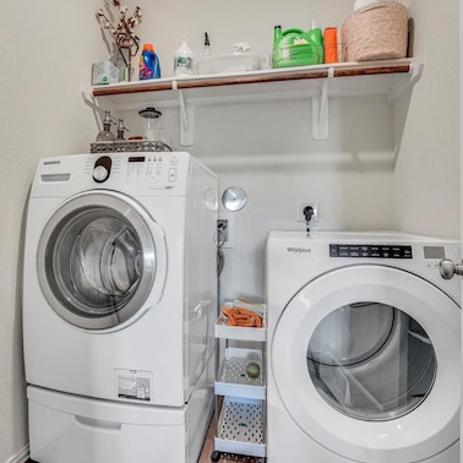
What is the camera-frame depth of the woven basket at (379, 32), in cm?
130.8
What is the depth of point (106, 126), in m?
1.46
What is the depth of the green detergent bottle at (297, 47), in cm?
144.3
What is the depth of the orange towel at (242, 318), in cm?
127.2
